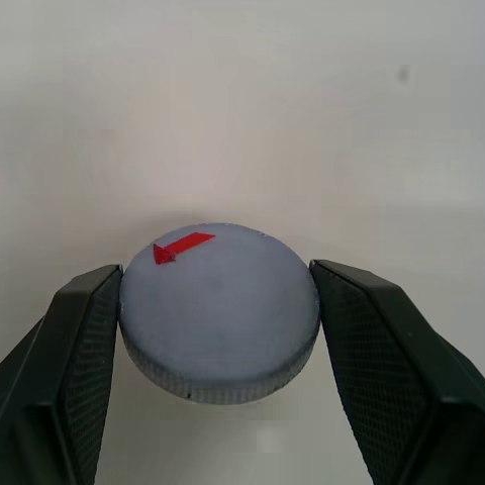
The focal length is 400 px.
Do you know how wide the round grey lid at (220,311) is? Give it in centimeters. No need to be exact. The estimated width of the round grey lid at (220,311) is 5 cm.
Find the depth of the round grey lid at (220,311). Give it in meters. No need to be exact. The z-distance from the camera to the round grey lid at (220,311) is 0.09 m.
